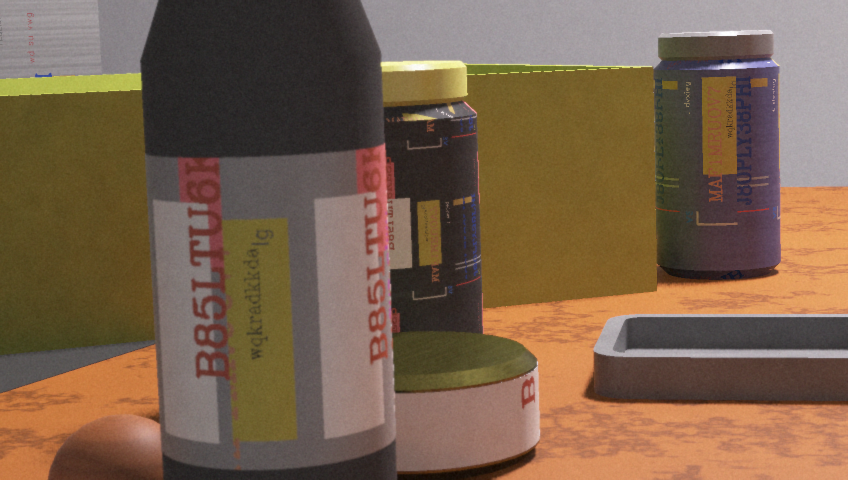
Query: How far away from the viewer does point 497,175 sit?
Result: 85.3 centimetres
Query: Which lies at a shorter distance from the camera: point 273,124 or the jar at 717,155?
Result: point 273,124
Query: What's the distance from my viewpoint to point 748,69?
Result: 90.7 centimetres
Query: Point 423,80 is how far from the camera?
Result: 60.9 centimetres
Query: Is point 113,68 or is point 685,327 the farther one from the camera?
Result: point 113,68
